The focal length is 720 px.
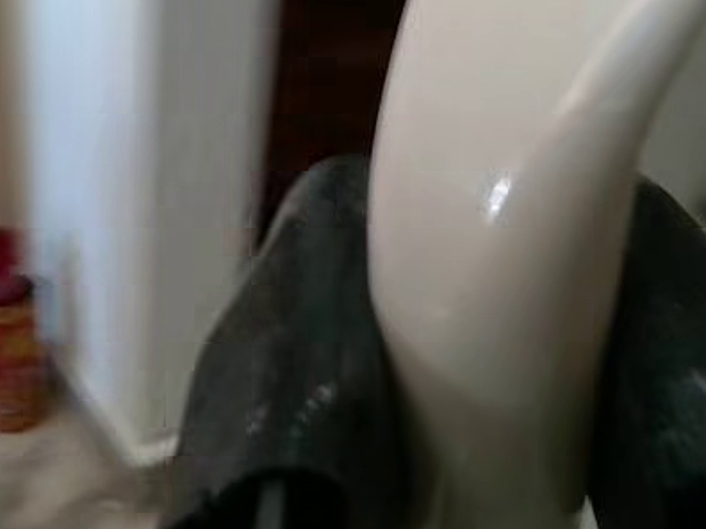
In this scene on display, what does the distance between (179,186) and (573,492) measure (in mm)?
793

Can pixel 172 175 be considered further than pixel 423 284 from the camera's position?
Yes

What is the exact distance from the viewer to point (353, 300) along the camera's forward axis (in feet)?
0.205

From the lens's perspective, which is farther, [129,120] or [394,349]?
[129,120]

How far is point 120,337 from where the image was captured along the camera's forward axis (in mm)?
932

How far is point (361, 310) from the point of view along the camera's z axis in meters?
0.062

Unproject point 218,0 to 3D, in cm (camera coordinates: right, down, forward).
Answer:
(-14.6, -28.7, 75.5)

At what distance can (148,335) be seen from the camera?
2.925ft

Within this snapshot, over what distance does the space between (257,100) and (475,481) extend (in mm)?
804

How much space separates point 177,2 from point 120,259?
1.064 feet

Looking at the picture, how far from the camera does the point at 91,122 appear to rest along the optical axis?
0.867 meters

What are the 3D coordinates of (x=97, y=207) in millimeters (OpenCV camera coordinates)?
(-323, -74, 909)

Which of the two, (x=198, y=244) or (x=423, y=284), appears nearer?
(x=423, y=284)

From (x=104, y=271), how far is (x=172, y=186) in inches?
7.40

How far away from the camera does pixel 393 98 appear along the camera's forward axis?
59 millimetres

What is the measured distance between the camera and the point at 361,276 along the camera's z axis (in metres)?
0.064

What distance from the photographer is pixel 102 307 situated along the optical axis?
0.959m

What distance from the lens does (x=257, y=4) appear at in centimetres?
78.1

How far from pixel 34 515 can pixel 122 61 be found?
0.609m

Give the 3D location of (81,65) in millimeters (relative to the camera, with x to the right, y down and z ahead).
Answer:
(-331, -244, 858)
